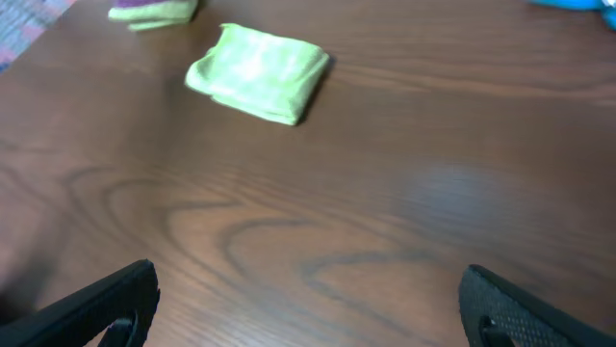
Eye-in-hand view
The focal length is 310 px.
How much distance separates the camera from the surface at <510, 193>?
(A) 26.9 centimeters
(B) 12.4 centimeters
(A) 26.9 centimeters

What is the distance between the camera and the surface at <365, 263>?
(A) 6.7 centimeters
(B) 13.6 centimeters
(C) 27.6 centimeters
(C) 27.6 centimeters

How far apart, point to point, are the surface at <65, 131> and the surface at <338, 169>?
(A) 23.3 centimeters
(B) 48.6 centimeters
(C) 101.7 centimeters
(B) 48.6 centimeters

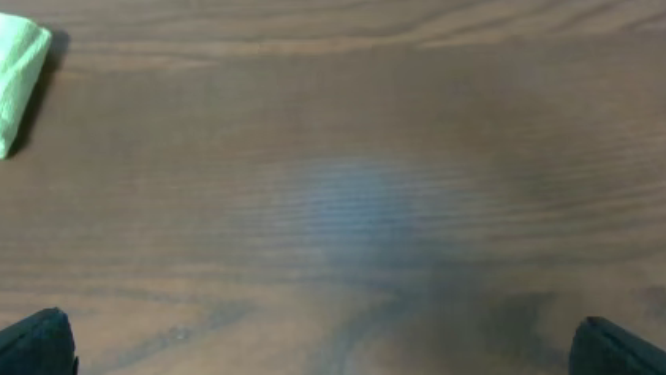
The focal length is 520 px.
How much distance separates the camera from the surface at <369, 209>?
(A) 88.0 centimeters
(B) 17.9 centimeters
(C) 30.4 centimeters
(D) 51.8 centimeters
(C) 30.4 centimeters

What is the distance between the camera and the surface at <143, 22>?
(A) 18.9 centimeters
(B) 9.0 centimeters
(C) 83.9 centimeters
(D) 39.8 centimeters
(D) 39.8 centimeters

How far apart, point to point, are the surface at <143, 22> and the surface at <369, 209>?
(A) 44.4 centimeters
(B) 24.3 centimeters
(B) 24.3 centimeters

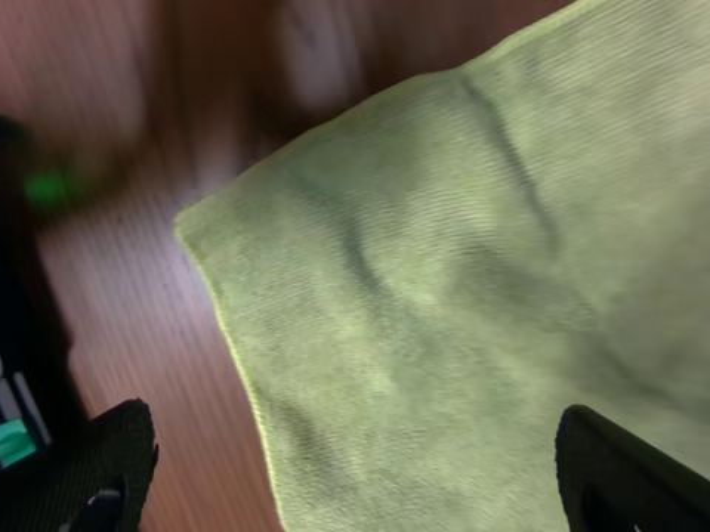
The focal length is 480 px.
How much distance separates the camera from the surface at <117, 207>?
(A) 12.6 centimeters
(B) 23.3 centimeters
(B) 23.3 centimeters

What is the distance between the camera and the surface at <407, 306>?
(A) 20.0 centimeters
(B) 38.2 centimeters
(A) 20.0 centimeters

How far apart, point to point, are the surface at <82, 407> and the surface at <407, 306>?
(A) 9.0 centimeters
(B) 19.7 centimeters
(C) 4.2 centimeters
(B) 19.7 centimeters

